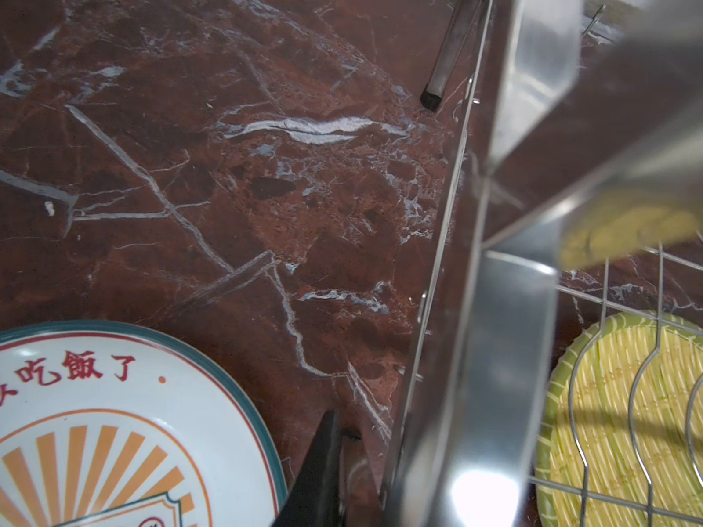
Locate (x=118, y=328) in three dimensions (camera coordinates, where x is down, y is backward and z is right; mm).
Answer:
(30, -155, -113)

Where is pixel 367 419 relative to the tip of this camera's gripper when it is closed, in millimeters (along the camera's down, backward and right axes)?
(34, -79, 2)

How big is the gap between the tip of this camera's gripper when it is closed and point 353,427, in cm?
8.6

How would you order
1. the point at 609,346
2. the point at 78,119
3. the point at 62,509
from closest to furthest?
the point at 62,509, the point at 609,346, the point at 78,119

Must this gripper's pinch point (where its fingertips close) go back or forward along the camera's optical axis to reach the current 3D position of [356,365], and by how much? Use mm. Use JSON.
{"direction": "forward", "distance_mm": 85}

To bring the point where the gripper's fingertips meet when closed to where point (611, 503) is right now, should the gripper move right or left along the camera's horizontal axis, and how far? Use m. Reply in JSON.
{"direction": "right", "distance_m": 0.147}

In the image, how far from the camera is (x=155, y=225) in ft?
0.614

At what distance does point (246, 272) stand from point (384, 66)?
176mm

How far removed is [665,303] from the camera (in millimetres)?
203

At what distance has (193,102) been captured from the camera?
0.675 feet

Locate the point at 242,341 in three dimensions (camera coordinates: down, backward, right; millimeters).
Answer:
(42, -177, -62)

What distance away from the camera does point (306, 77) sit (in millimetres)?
217

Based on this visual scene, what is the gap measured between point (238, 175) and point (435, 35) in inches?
7.49

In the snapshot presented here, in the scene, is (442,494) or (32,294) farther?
(32,294)

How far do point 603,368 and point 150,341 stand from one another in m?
0.259

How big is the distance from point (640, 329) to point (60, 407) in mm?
331

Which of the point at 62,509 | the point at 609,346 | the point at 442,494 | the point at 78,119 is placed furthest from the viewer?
the point at 78,119

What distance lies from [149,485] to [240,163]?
0.171m

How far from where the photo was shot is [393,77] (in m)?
0.223

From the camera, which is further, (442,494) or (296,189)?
(296,189)

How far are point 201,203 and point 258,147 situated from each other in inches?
1.94

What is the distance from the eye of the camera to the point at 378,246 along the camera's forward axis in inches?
7.67

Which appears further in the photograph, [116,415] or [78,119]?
[78,119]

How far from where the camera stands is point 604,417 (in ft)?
0.562

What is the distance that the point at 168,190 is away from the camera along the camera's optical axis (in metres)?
0.192

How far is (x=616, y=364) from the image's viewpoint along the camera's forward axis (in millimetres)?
174

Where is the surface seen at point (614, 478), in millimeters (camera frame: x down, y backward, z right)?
(122, -166, 159)
